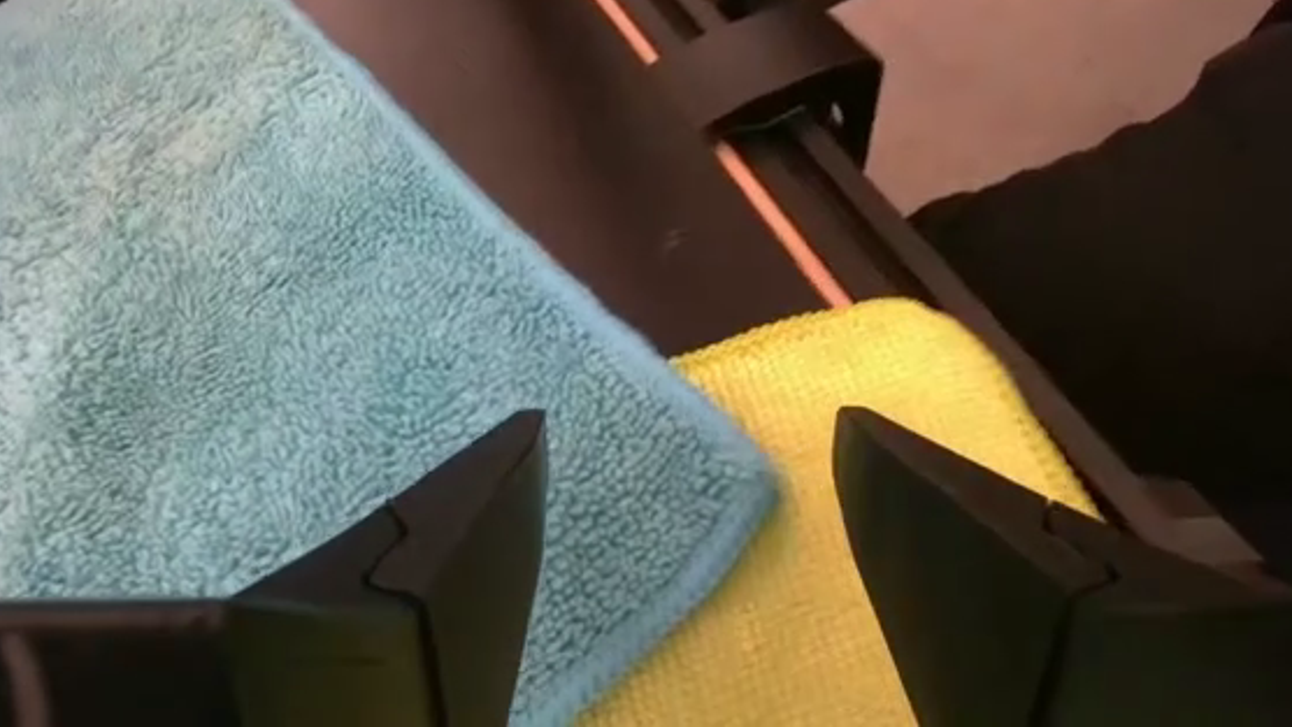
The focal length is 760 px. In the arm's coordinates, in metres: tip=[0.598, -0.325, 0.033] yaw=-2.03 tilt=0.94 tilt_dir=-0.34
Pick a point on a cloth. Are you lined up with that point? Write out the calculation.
Cloth: pixel (777, 658)
Where the gripper would land if lowered vertically: (700, 467)
Offset right in the picture: about 0.009 m
Offset up in the picture: about -0.027 m
Picture right, in the arm's axes = (cos(yaw), sin(yaw)) = (cos(-2.03), sin(-2.03)) = (-0.443, -0.896)
Picture up, in the arm's axes = (-sin(yaw), cos(yaw)) = (0.896, -0.443)
Move = offset right * picture right + offset up * picture up = 0.009 * (-0.443, -0.896) + (-0.027) * (0.896, -0.443) = (-0.028, 0.004) m
New position = tip + move = (0.598, -0.325) + (-0.028, 0.004) = (0.570, -0.321) m
Length of the move = sqrt((-0.028)^2 + 0.004^2) = 0.028 m
Lined up (within 0.02 m)? 0.028 >= 0.02, so no
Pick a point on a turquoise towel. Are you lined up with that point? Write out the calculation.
Turquoise towel: pixel (219, 310)
Where the gripper would land if lowered vertically: (700, 467)
Offset right in the picture: about -0.098 m
Offset up in the picture: about 0.043 m
Picture right, in the arm's axes = (cos(yaw), sin(yaw)) = (cos(-2.03), sin(-2.03)) = (-0.443, -0.896)
Picture up, in the arm's axes = (-sin(yaw), cos(yaw)) = (0.896, -0.443)
Move = offset right * picture right + offset up * picture up = -0.098 * (-0.443, -0.896) + 0.043 * (0.896, -0.443) = (0.082, 0.069) m
New position = tip + move = (0.598, -0.325) + (0.082, 0.069) = (0.680, -0.256) m
Length of the move = sqrt(0.082^2 + 0.069^2) = 0.107 m
Lined up (within 0.02 m)? 0.107 >= 0.02, so no
